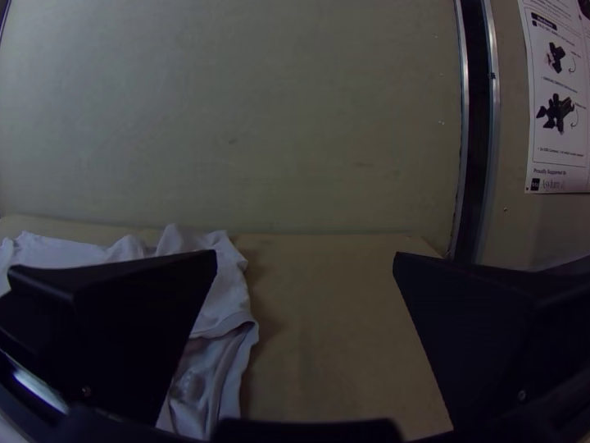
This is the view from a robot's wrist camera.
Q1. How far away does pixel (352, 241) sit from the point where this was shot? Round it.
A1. 53 centimeters.

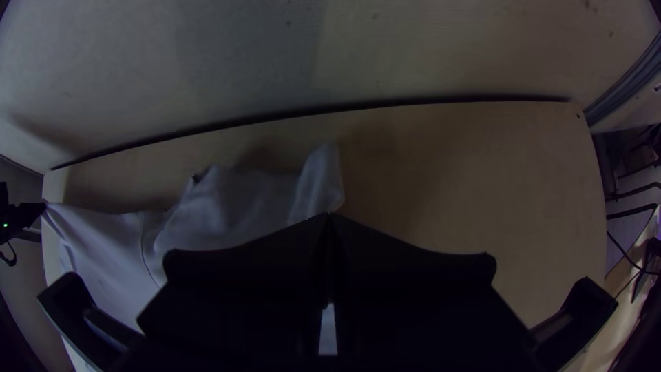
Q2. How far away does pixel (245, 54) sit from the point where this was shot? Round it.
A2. 15 centimeters.

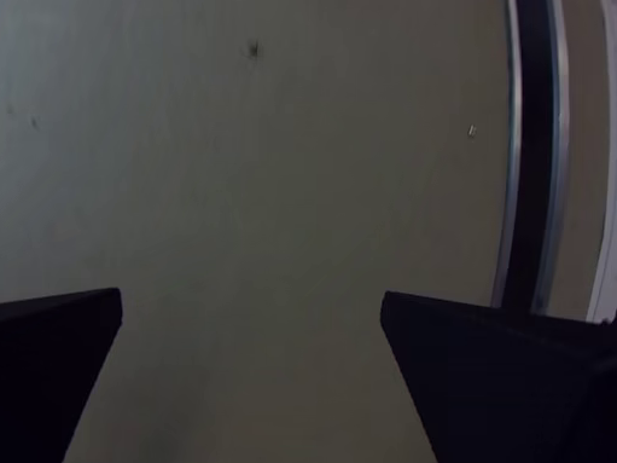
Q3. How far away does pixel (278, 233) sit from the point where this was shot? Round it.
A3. 51 centimeters.

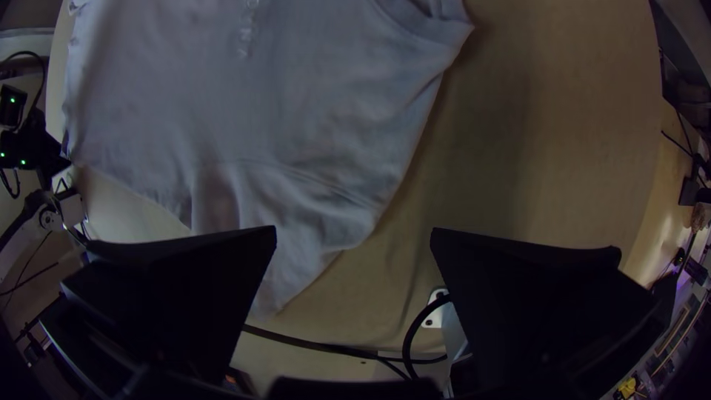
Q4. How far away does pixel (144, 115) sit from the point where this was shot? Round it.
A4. 20 centimeters.

